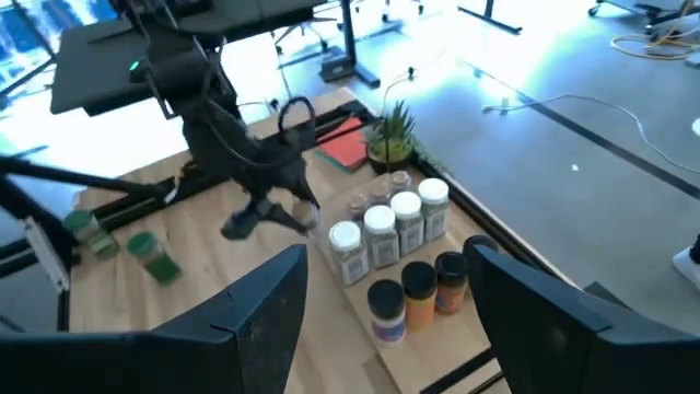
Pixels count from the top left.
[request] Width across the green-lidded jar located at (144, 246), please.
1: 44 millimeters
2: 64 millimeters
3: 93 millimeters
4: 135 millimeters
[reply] 1: 44 millimeters
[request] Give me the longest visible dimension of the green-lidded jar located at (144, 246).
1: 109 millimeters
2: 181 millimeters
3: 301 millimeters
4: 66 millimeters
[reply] 1: 109 millimeters
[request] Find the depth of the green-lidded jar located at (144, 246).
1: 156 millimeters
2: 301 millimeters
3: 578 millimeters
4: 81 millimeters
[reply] 3: 578 millimeters
